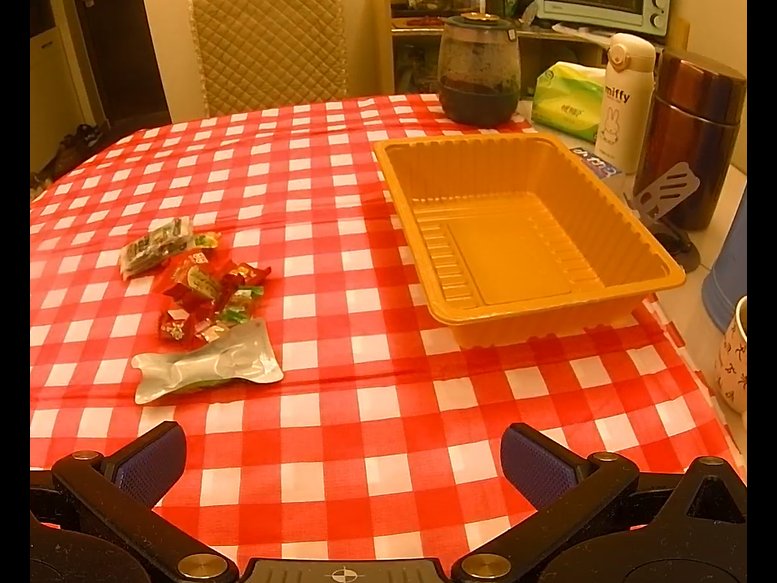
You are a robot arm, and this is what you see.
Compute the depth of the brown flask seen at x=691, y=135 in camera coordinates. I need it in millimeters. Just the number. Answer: 434
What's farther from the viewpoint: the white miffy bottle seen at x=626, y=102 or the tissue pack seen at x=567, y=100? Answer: tissue pack
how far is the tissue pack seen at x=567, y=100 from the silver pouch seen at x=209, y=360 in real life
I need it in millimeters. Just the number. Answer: 631
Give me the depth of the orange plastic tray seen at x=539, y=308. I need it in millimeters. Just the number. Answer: 313
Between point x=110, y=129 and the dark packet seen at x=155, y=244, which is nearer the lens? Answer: dark packet seen at x=155, y=244
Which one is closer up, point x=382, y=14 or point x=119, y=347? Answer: point x=119, y=347
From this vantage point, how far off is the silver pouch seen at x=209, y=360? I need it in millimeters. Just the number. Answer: 339
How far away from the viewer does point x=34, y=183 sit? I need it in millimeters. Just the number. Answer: 2129
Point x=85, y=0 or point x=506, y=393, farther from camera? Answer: point x=85, y=0
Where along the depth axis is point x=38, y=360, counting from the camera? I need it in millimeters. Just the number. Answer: 364
